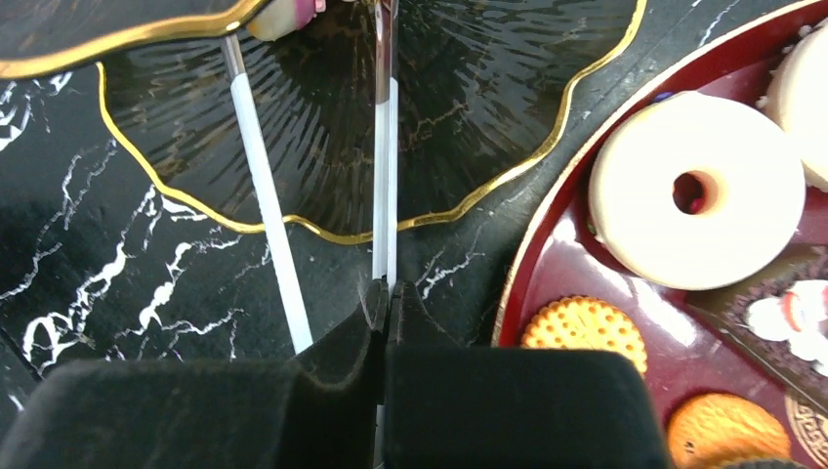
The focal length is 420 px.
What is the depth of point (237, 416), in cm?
3.1
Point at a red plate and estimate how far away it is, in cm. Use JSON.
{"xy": [564, 266], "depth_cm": 17.9}
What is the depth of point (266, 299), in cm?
21.2
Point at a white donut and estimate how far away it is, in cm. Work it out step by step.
Location: (702, 136)
Edges: (665, 285), (727, 100)
Apparent span = √((727 − 665)² + (285 − 100)²) = 195 px
Real span ≈ 6.7 cm
Distance = focal length × real span / apparent span = 420 × 6.7 / 195 = 14.4 cm
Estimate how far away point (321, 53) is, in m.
0.20
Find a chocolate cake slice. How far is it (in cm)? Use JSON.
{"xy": [720, 305], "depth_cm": 14.8}
